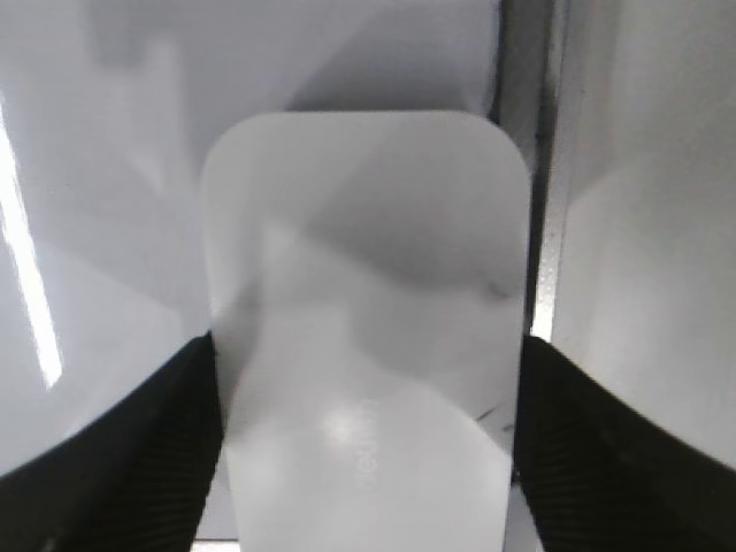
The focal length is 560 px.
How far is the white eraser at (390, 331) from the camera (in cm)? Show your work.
Actual span ≈ 5.9 cm
Edge pixels: (214, 331), (521, 331)
Span in the image = 521 - 214 = 307 px
Distance = focal length · actual span / span in the image = 560 · 5.9 / 307 = 10.8 cm
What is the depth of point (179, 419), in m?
0.092
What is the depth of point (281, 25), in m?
0.119
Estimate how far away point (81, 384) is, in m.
0.155
